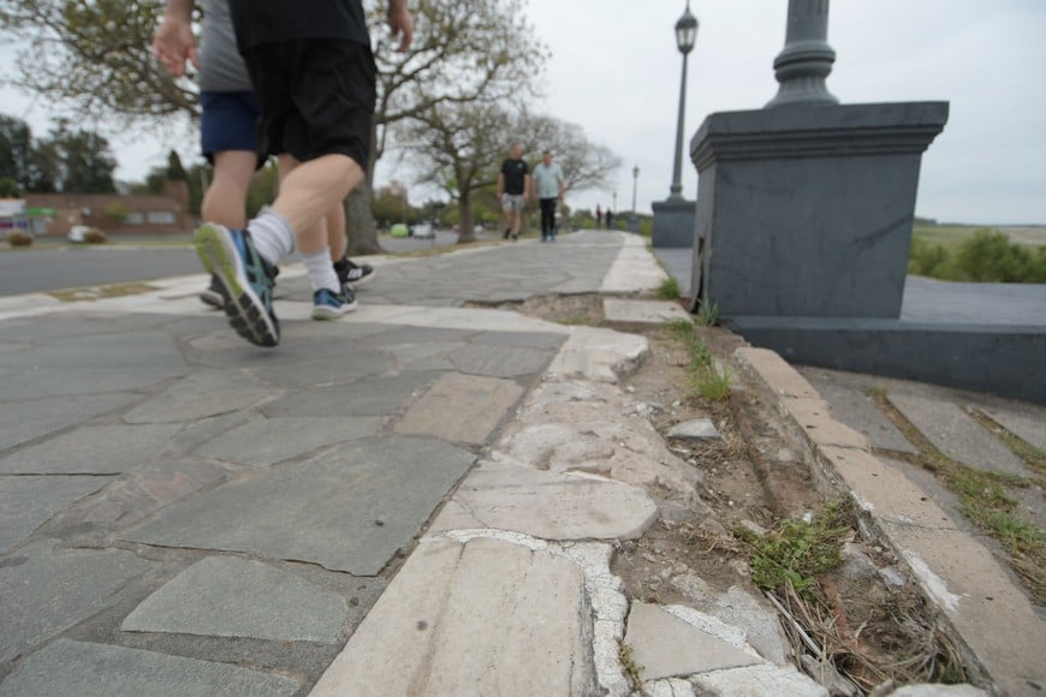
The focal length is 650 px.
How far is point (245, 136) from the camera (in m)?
2.039
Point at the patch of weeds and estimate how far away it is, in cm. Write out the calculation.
Position in the image: (797, 550)
Edges: (752, 573), (849, 525)
Size in the image = sqrt((849 - 752)^2 + (573 - 525)^2) = 108 px
Real size ≈ 15.0 cm
Distance = focal length * real size / size in the image = 650 * 15.0 / 108 = 90.3 cm
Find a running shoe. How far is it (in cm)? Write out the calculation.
Position in the image: (241, 281)
Edges: (212, 222), (272, 345)
Size in the image = sqrt((272 - 212)^2 + (345 - 222)^2) = 137 px
Real size ≈ 31.0 cm
Distance = focal length * real size / size in the image = 650 * 31.0 / 137 = 147.1 cm
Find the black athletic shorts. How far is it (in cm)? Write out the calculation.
Position in the image: (314, 97)
Edges: (251, 47), (369, 144)
Size in the image = sqrt((369 - 251)^2 + (144 - 47)^2) = 153 px
Real size ≈ 38.3 cm
Distance = focal length * real size / size in the image = 650 * 38.3 / 153 = 162.7 cm
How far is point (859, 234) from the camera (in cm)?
191.8
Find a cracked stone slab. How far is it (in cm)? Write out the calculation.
Position in the image: (320, 507)
Edges: (125, 538), (471, 464)
Size in the image = sqrt((471 - 125)^2 + (538 - 464)^2) = 354 px
Real size ≈ 52.2 cm
Distance = focal length * real size / size in the image = 650 * 52.2 / 354 = 95.8 cm
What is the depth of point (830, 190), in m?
1.917
